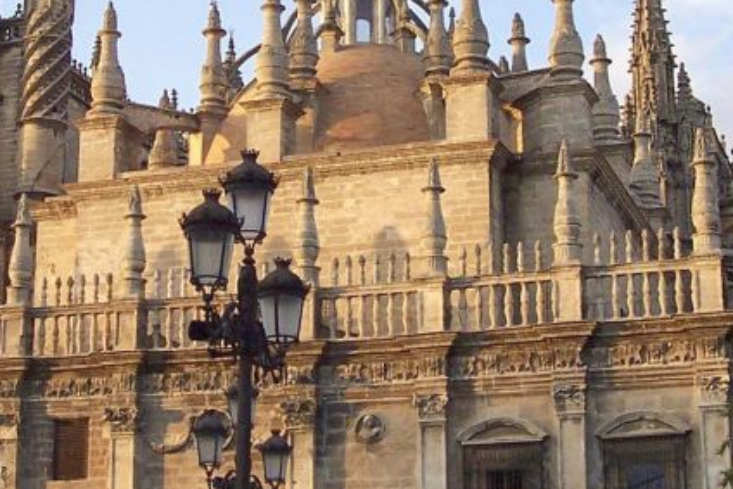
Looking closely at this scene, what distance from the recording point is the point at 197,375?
87.9 feet

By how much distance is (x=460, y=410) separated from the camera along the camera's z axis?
2551 centimetres

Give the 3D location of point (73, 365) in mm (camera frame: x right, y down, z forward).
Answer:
(-4652, 1920, 27270)

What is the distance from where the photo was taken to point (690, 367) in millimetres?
24565

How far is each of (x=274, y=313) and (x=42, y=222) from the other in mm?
18236

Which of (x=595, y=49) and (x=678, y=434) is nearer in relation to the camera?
(x=678, y=434)

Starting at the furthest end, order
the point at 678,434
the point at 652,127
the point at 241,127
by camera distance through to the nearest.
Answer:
the point at 652,127, the point at 241,127, the point at 678,434

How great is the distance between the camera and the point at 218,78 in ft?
111

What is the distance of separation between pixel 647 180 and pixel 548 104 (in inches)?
255

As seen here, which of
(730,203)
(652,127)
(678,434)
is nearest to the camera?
(678,434)

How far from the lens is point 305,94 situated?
32688mm

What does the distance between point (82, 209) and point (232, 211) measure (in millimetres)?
16801

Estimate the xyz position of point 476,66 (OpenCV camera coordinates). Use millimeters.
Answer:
(1933, -3138, 30251)

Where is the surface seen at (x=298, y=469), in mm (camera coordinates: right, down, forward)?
(-1021, 3353, 25717)

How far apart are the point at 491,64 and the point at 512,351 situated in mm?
7022

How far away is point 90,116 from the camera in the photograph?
106ft

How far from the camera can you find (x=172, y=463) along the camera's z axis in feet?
87.4

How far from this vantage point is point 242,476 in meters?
14.5

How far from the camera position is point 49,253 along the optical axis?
106 feet

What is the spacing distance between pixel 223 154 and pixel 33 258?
4.61 m

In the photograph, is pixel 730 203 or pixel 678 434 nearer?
pixel 678 434

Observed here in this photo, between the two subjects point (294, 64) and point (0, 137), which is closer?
point (294, 64)

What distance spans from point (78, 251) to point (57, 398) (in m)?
4.72
